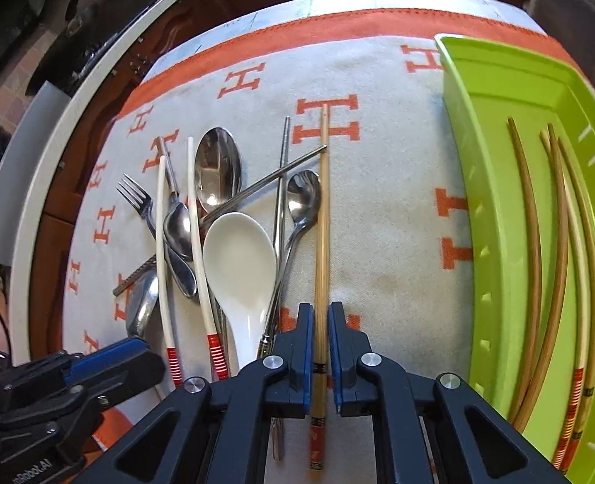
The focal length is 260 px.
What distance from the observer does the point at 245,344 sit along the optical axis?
133 millimetres

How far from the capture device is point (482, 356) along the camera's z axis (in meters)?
0.079

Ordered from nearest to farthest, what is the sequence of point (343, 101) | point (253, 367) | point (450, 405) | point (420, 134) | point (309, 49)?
point (450, 405), point (253, 367), point (420, 134), point (343, 101), point (309, 49)

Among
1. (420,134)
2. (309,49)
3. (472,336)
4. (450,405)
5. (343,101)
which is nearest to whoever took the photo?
(450,405)

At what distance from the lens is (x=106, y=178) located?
268 millimetres

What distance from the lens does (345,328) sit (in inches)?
3.80

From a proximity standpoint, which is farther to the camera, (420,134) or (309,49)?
(309,49)

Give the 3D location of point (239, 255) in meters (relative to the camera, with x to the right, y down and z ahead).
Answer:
(-0.032, 0.007, 0.137)

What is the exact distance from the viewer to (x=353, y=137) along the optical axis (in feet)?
0.491

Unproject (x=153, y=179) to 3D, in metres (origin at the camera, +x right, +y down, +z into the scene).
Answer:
(-0.141, -0.061, 0.215)

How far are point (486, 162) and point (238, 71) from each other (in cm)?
24.6

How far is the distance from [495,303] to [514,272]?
0.147 feet

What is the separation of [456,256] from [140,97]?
0.463 m

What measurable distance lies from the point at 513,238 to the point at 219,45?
1.279 ft

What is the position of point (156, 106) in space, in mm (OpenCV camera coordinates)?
(-193, -182, 268)

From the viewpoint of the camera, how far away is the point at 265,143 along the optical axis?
17.3 cm

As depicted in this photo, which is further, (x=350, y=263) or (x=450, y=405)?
(x=350, y=263)

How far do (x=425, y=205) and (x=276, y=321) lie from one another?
0.103 meters

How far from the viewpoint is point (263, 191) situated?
0.531ft

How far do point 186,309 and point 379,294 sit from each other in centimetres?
12.7

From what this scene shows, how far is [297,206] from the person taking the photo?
0.143 meters

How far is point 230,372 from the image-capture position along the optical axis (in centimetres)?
13.8
